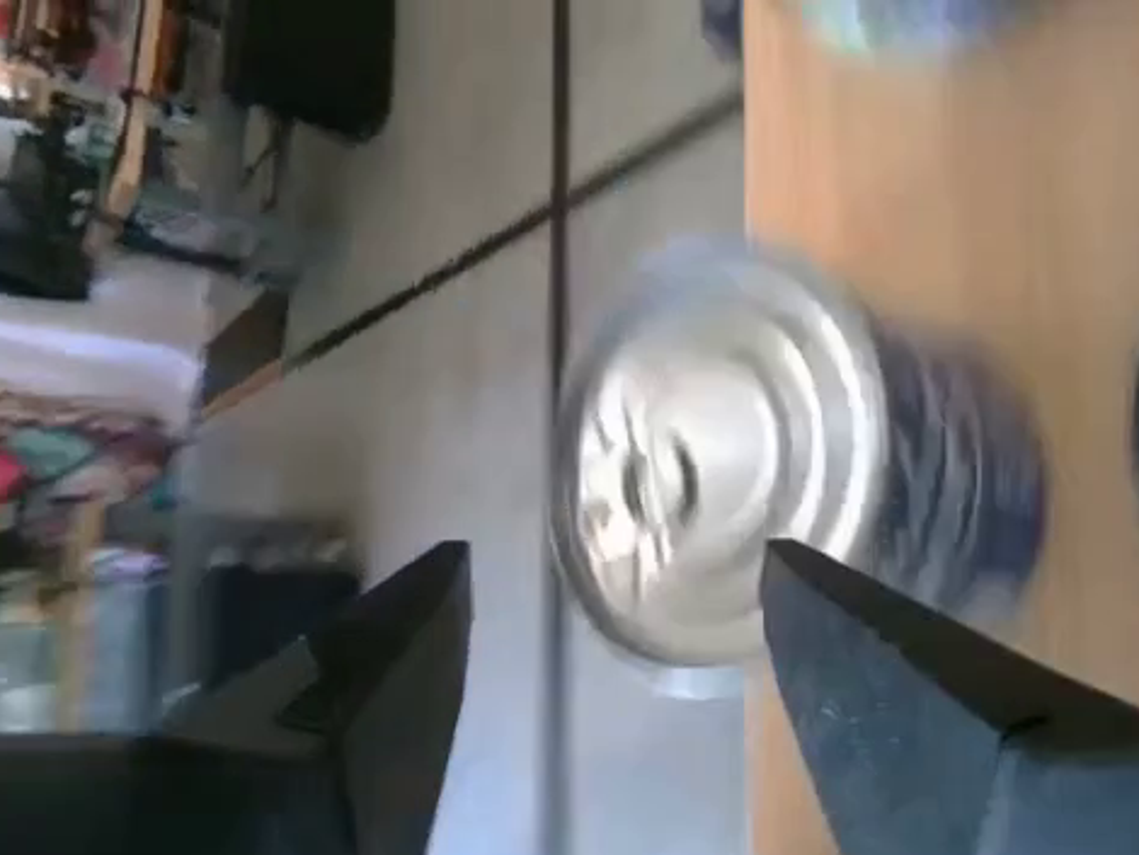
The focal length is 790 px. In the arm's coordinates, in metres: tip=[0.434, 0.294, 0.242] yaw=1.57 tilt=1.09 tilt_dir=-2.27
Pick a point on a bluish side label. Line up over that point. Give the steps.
Bluish side label: pixel (970, 478)
Going straight down, the gripper lands at: (994, 600)
Offset right in the picture: about 0.011 m, ignoring height (the point only appears left of the landing spot because of the viewpoint)
Offset up in the picture: about 0.022 m
Picture right, in the arm's axes = (cos(yaw), sin(yaw)) = (cos(1.57), sin(1.57)) = (0.001, 1.000)
Picture up, in the arm's axes = (-sin(yaw), cos(yaw)) = (-1.000, 0.001)
Move = offset right * picture right + offset up * picture up = 0.011 * (0.001, 1.000) + 0.022 * (-1.000, 0.001) = (-0.022, 0.011) m
Goal = tip + move = (0.434, 0.294) + (-0.022, 0.011) = (0.412, 0.305) m
Length of the move = sqrt((-0.022)^2 + 0.011^2) = 0.025 m
Lined up before the move (within 0.02 m)? 0.025 >= 0.02, so no
